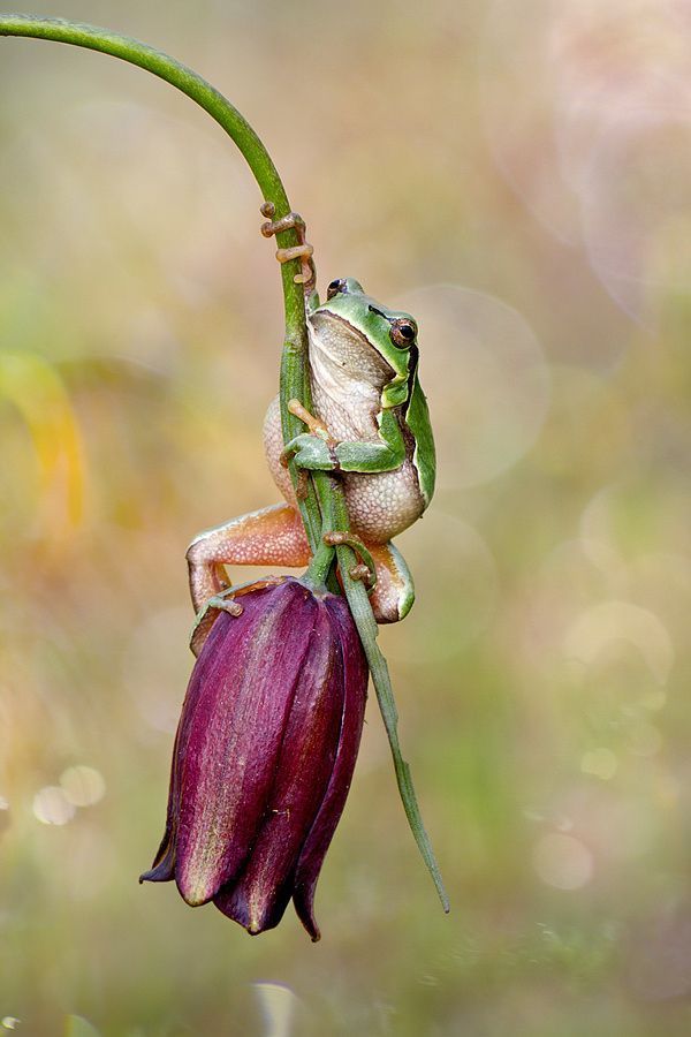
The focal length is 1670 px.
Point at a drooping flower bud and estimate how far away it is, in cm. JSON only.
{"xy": [265, 754], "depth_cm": 18.4}
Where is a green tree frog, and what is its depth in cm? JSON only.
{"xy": [346, 444], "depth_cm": 19.0}
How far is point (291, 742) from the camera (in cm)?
18.5
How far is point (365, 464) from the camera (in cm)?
19.0
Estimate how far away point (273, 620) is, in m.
0.188
